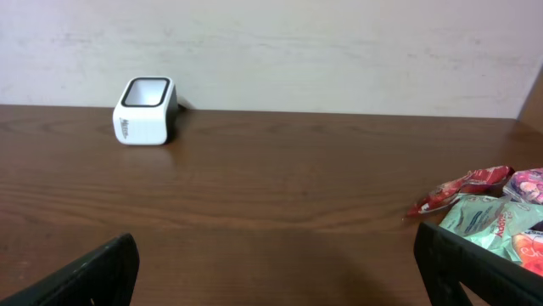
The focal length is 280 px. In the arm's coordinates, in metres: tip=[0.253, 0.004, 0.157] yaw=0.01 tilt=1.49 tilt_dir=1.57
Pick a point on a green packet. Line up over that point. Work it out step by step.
Green packet: at (485, 219)
Going straight down, the gripper lands: below the picture
Offset right in the picture: about 0.236 m
Offset up in the picture: about 0.155 m
Picture right, in the arm's axes = (cos(yaw), sin(yaw)) = (cos(0.01), sin(0.01)) = (1.000, 0.010)
Picture up, in the arm's axes = (-sin(yaw), cos(yaw)) = (-0.010, 1.000)
Move = offset right * picture right + offset up * picture up = 0.236 * (1.000, 0.010) + 0.155 * (-0.010, 1.000) = (0.234, 0.157) m
Goal = tip + move = (0.253, 0.004) + (0.234, 0.157) = (0.487, 0.161) m
Length of the move = sqrt(0.234^2 + 0.157^2) = 0.282 m
Lined up before moving (within 0.02 m)? 0.282 >= 0.02, so no
